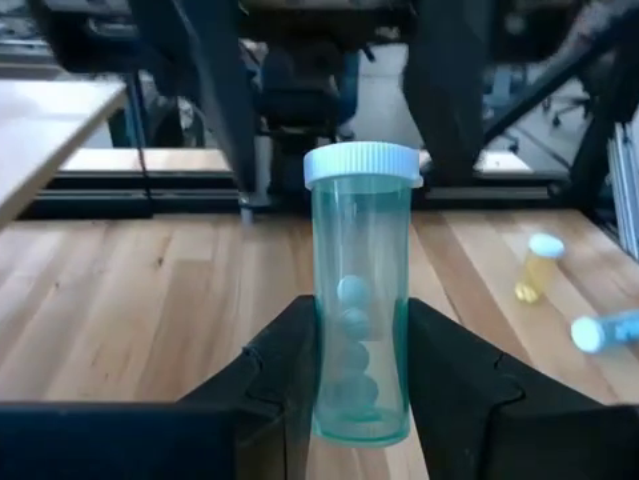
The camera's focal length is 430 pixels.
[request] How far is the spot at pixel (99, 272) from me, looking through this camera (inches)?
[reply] 15.8 inches
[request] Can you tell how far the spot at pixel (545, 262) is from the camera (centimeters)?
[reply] 36.1 centimeters
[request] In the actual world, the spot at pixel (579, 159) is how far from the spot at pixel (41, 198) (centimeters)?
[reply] 61.7 centimeters
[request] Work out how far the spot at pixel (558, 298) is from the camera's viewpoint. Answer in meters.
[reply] 0.395 meters
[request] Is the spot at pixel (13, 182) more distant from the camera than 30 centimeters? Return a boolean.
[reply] False
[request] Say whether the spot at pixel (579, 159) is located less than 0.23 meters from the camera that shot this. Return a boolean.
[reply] False
